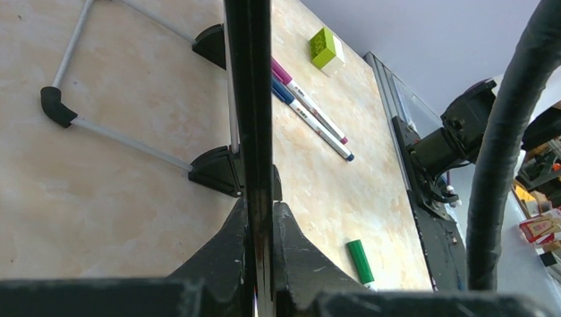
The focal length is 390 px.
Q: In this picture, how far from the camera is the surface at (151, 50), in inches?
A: 12.4 inches
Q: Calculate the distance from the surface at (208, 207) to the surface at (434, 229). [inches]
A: 14.9 inches
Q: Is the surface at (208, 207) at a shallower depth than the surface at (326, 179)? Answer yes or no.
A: yes
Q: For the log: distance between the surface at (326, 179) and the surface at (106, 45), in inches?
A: 9.4 inches
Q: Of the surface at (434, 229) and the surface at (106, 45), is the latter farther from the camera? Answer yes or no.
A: no
